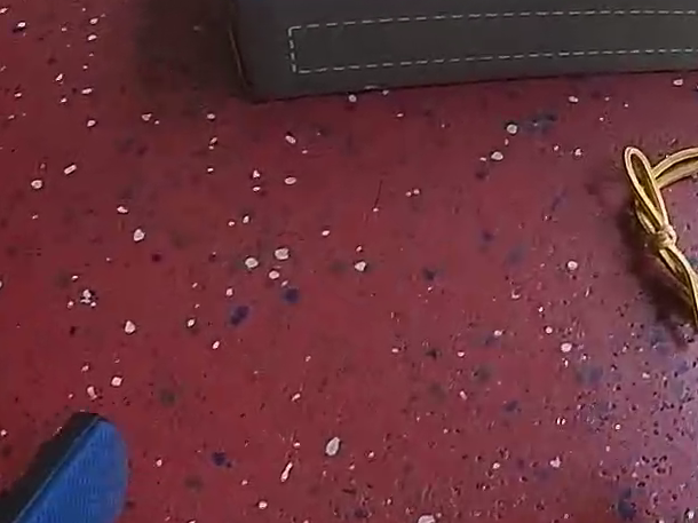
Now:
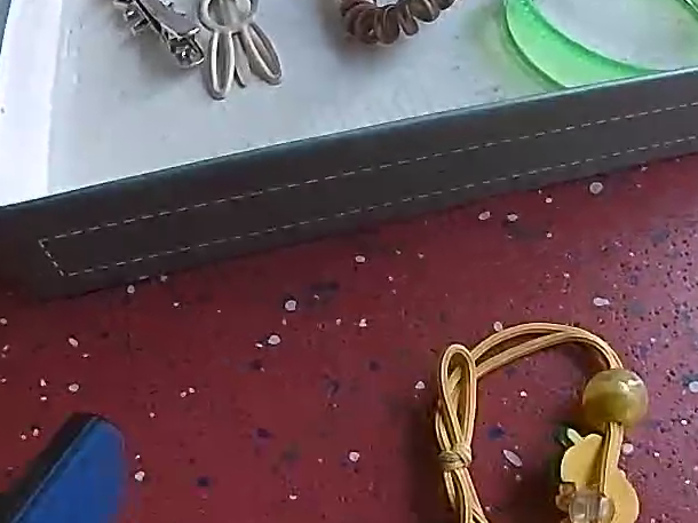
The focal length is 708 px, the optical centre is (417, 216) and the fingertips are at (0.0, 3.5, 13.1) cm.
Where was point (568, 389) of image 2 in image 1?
out of view
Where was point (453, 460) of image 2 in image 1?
[665, 238]
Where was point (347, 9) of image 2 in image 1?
out of view
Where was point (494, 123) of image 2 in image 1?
out of view
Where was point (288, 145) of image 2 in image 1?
out of view
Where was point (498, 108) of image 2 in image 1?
out of view
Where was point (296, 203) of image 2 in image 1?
[523, 34]
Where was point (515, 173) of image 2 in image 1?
out of view
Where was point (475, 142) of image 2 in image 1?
[679, 7]
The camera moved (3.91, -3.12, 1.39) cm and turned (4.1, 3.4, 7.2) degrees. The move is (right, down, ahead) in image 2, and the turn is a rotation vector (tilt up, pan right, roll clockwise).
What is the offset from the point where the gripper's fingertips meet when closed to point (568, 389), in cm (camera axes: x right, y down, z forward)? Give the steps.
Match in image 1: out of view, so can't triangulate
Depth by eye ~ 14.6 cm
Right of the camera ~ 3.2 cm
Down from the camera ~ 3.7 cm
Offset = (right, down, depth) - fingertips = (3.2, 3.7, 14.6) - (0.0, 3.5, 13.1) = (3.2, 0.2, 1.5) cm
Would the fingertips close on that exact spot? maybe
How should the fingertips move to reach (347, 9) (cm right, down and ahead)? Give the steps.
Match in image 1: out of view, so can't triangulate
Depth by eye ~ 20.1 cm
Right of the camera ~ -2.1 cm
Down from the camera ~ -6.1 cm
Offset = (right, down, depth) - fingertips = (-2.1, -6.1, 20.1) - (0.0, 3.5, 13.1) = (-2.1, -9.6, 7.0) cm
Would the fingertips close on that exact spot? no
